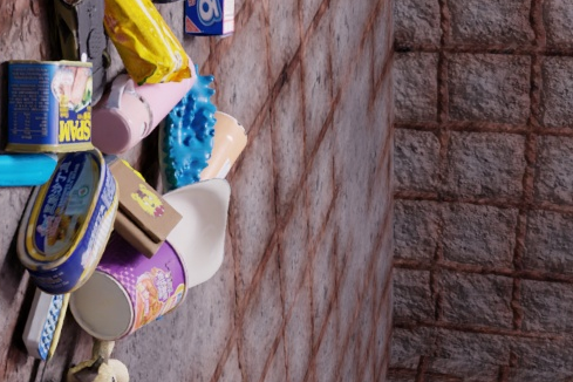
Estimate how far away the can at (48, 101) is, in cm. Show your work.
Edge pixels: (48, 61), (48, 152)
True size across the line of sight ~ 8.5 cm
Apparent size = 152 - 61 = 91 px
Focal length ~ 1080 px
Distance from the camera = focal length * true size / apparent size = 1080 * 8.5 / 91 = 100.9 cm
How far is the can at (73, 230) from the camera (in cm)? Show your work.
Edge pixels: (97, 150), (38, 288)
True size across the line of sight ~ 14.5 cm
Apparent size = sqrt((97 - 38)**2 + (288 - 150)**2) = 150 px
Distance from the camera = focal length * true size / apparent size = 1080 * 14.5 / 150 = 104.4 cm
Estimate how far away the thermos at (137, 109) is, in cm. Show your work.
Edge pixels: (190, 64), (105, 153)
True size across the line of sight ~ 13.6 cm
Apparent size = sqrt((190 - 105)**2 + (153 - 64)**2) = 123 px
Distance from the camera = focal length * true size / apparent size = 1080 * 13.6 / 123 = 119.4 cm
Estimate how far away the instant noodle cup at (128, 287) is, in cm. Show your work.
Edge pixels: (164, 242), (101, 340)
True size across the line of sight ~ 12.5 cm
Apparent size = sqrt((164 - 101)**2 + (340 - 242)**2) = 117 px
Distance from the camera = focal length * true size / apparent size = 1080 * 12.5 / 117 = 115.4 cm
